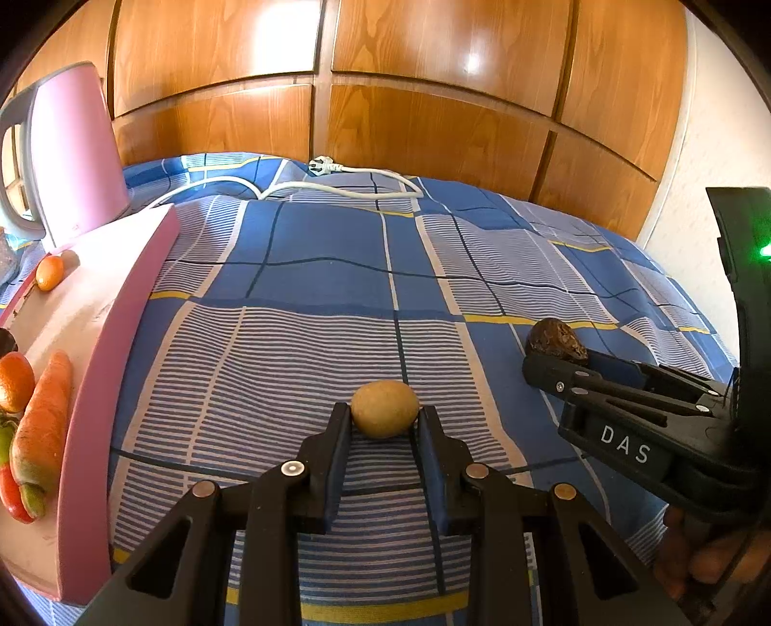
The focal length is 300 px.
1. Edge to edge, how wide is the tan round fruit located at (384, 407)?
[a] 72 mm
[b] 43 mm
[c] 16 mm
[d] 26 mm
[d] 26 mm
2. How far away does the dark brown wrinkled fruit located at (550, 337) sit from the point where this was shot?
[a] 39 mm
[b] 62 mm
[c] 97 mm
[d] 153 mm
[d] 153 mm
